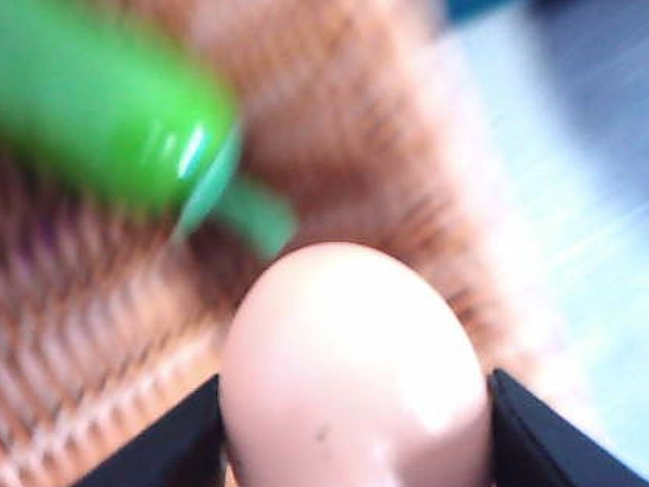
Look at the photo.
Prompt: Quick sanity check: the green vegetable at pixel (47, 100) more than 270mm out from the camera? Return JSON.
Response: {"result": false}

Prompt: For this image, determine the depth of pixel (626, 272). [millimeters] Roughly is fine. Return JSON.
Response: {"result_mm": 233}

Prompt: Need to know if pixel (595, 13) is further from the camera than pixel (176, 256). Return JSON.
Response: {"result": true}

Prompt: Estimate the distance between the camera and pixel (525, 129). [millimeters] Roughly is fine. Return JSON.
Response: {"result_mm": 217}

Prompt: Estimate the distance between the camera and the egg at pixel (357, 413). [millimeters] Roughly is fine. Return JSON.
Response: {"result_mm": 103}

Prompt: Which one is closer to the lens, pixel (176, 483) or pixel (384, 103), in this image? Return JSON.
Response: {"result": "pixel (176, 483)"}

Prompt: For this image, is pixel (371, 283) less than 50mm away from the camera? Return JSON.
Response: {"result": false}

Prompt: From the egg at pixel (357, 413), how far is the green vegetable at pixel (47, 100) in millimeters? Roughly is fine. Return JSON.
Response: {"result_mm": 80}

